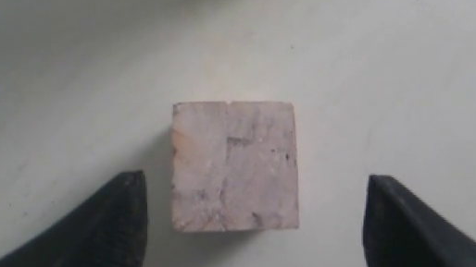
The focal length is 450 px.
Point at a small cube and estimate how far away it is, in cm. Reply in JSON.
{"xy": [234, 182], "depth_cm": 13.9}
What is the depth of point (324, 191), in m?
0.179
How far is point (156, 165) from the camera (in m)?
0.177
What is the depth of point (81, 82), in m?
0.180
